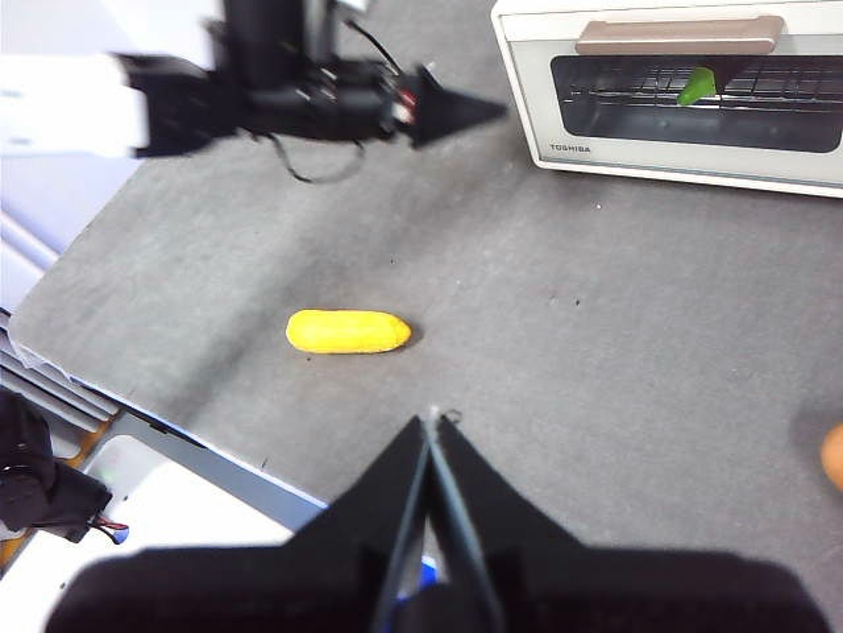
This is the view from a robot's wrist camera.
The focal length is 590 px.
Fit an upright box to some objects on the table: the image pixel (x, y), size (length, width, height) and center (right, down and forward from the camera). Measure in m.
- yellow toy corn: [312, 331], [0.123, 0.035, 0.042], [-0.069, 0.021, 0.584] m

